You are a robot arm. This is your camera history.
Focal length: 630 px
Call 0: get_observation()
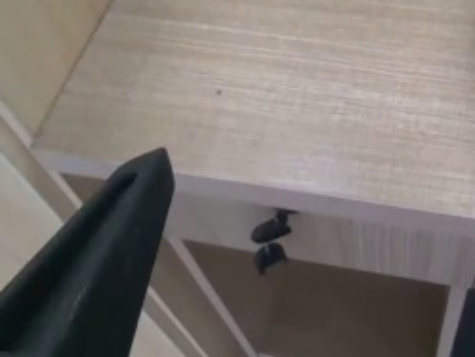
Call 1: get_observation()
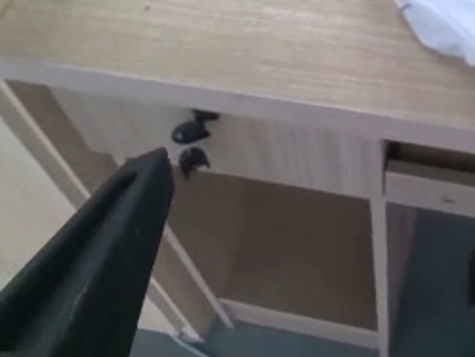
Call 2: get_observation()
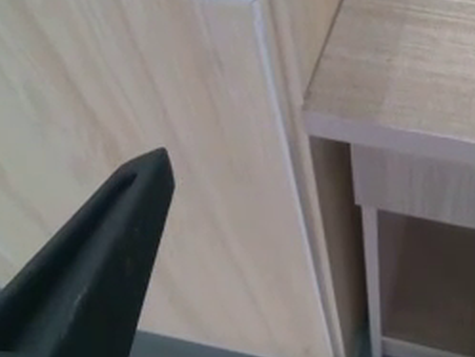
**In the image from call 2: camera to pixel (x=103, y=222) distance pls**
11 cm

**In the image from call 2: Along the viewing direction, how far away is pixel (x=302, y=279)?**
67 cm

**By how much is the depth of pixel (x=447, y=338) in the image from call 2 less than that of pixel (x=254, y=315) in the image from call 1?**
15 cm

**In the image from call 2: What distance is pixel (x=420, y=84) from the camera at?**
43 cm

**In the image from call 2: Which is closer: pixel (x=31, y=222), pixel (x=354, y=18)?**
Pixel (x=354, y=18)

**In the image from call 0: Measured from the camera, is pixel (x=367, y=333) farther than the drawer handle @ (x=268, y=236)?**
Yes

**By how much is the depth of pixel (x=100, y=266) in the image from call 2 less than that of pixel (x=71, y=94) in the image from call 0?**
38 cm

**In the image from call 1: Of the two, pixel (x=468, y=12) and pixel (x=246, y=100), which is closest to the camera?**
Pixel (x=468, y=12)

